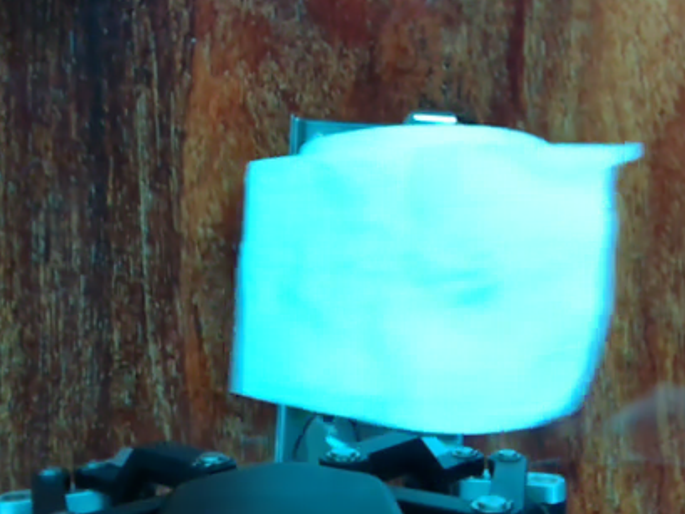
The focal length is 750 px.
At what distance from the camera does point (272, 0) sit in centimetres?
40.5

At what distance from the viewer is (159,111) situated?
392 mm

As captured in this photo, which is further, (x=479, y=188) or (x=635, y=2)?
(x=635, y=2)

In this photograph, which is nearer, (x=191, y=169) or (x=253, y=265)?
(x=253, y=265)

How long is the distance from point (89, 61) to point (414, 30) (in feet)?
0.57

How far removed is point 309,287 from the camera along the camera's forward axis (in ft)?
1.02

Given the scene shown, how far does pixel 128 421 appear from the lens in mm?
380

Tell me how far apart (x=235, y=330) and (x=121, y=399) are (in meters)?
0.07

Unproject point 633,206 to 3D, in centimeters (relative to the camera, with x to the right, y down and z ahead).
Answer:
(16.0, -2.8, 43.2)

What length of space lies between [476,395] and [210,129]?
0.652ft

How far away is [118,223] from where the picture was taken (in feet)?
1.26

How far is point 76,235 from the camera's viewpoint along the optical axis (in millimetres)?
381

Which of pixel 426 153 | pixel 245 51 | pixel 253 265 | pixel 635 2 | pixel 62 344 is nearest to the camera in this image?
pixel 426 153

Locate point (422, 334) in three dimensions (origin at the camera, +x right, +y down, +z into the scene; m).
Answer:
(0.031, 0.029, 0.293)

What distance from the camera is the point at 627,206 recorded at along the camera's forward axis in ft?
1.41

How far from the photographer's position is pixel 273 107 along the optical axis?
1.319 ft

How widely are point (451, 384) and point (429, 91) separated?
0.19 m

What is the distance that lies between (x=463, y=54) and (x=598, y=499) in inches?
9.90

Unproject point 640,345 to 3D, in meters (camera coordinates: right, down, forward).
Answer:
(0.162, 0.048, 0.429)

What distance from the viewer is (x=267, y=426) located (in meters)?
0.39

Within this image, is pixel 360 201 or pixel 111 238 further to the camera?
pixel 111 238

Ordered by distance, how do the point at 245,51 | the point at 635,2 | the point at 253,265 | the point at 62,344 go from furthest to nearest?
the point at 635,2
the point at 245,51
the point at 62,344
the point at 253,265

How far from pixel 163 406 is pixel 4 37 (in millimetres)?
208
